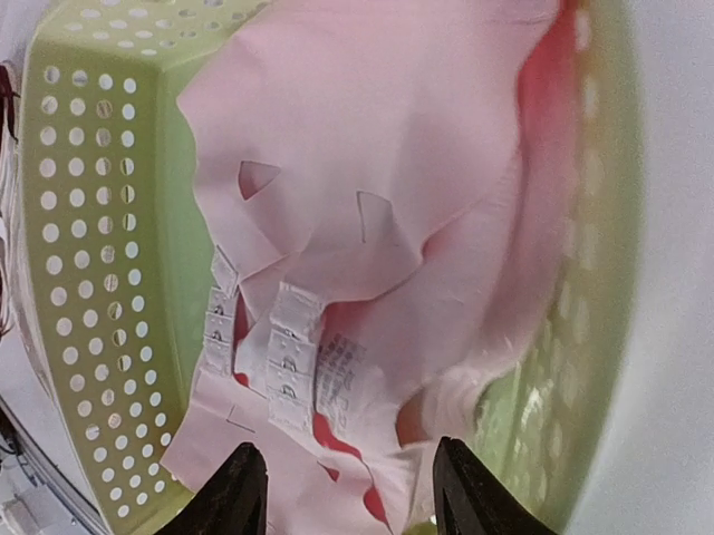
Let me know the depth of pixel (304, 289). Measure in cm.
12.1cm
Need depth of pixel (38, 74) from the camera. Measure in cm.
11.7cm
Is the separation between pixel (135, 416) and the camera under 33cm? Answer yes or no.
yes
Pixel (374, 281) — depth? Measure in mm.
113mm
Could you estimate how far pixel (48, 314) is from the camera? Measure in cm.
13.9cm
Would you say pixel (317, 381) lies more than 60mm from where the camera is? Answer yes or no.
yes
